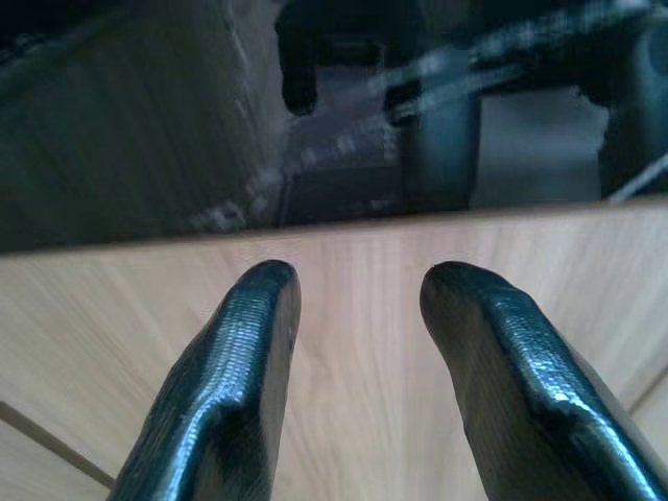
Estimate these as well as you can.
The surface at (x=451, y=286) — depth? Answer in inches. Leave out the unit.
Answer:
3.4
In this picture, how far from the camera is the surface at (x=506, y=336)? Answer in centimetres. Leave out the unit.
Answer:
6.3
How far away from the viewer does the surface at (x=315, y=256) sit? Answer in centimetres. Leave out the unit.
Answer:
21.2
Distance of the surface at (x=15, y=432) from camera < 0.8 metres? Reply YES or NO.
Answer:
YES
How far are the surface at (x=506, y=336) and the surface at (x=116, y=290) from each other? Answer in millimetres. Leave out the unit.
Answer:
232
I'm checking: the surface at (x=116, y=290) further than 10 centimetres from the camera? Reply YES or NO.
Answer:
YES
